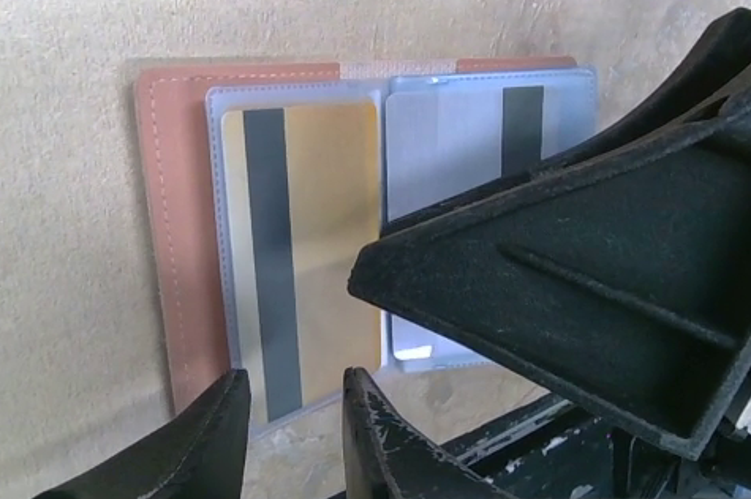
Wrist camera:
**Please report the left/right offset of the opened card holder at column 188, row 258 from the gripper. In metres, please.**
0.028 m left or so.

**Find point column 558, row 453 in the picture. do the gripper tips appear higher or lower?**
In the picture, the gripper tips appear higher than point column 558, row 453.

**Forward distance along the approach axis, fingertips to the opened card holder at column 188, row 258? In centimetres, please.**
3.1 cm forward.

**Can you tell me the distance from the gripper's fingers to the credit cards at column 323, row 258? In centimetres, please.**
Around 4.2 cm to the credit cards at column 323, row 258.

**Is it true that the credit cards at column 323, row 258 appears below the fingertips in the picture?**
No.

